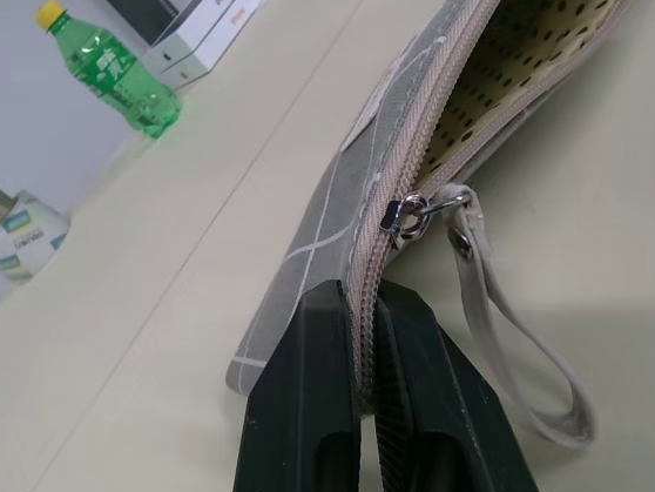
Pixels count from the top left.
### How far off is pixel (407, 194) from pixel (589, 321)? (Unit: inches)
2.2 in

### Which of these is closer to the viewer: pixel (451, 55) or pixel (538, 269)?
Pixel (451, 55)

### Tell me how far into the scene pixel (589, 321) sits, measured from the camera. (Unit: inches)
4.3 in

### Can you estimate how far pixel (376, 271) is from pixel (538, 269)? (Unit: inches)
2.5 in

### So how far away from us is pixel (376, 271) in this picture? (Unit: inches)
3.2 in

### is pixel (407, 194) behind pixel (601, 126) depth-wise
No

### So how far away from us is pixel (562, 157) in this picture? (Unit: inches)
5.6 in

